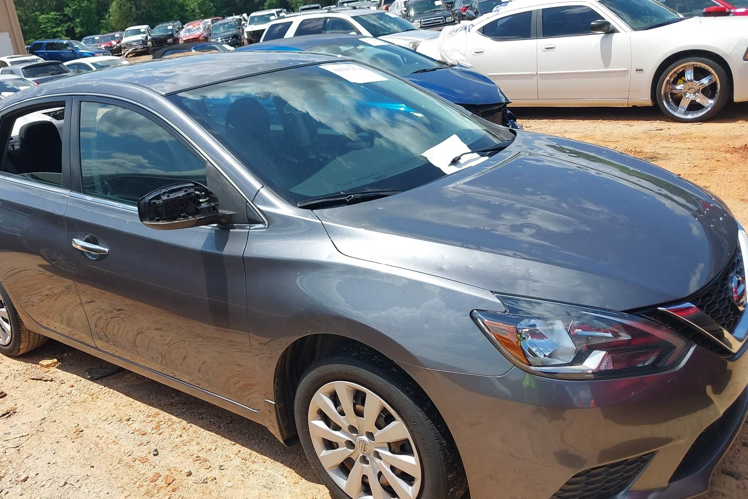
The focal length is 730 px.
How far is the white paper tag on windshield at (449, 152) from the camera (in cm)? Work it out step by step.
Edges: (420, 154), (487, 157)
Real span ≈ 30.8 cm
Span in the image = sqrt((487 - 420)^2 + (157 - 154)^2) = 67 px
Depth = focal length * real span / span in the image = 730 * 30.8 / 67 = 335.6 cm
